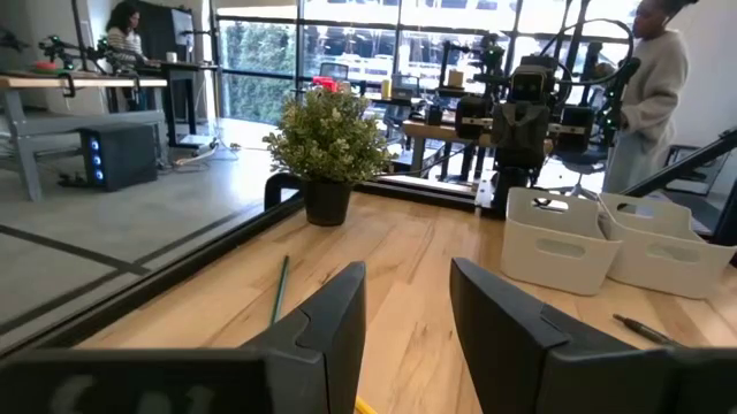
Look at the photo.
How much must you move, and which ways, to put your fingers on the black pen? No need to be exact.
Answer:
Right 11 inches, down 8 inches and forward 10 inches
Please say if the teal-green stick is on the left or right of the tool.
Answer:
Left
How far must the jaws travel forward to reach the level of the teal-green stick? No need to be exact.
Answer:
13 inches
